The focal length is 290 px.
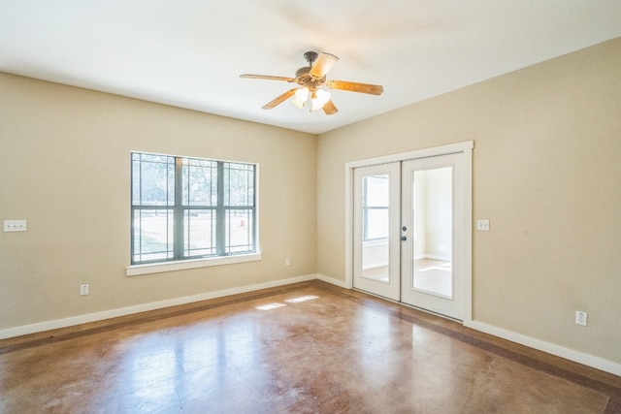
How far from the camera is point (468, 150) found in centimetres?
346

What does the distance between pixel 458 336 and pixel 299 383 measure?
6.19 ft

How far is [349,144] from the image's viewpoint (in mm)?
5055

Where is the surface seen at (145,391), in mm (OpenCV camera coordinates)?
(-1282, 1428, 2273)

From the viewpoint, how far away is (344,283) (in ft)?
17.0

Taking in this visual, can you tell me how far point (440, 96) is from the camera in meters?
3.73

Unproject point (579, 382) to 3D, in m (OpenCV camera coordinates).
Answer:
(2.18, 1.42, 2.38)

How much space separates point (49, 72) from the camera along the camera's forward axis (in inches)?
123

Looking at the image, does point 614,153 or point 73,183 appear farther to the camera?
point 73,183

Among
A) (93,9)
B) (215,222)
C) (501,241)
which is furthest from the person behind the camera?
(215,222)

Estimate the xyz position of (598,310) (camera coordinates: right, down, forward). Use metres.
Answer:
(2.54, 0.92, 2.59)

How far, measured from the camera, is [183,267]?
426 cm

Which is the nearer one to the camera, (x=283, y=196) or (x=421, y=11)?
(x=421, y=11)

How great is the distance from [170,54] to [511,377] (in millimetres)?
4174

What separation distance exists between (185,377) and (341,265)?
3.26 m

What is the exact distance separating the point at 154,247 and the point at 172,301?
0.80 m

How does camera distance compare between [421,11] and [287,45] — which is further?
[287,45]

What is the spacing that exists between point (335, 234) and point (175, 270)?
2.71 meters

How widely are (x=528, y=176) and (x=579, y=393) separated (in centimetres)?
190

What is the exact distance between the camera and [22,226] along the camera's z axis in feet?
10.6

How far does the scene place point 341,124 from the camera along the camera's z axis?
5.08 metres

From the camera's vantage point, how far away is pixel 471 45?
8.55ft

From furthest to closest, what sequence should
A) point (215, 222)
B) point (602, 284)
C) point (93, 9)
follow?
point (215, 222) > point (602, 284) > point (93, 9)
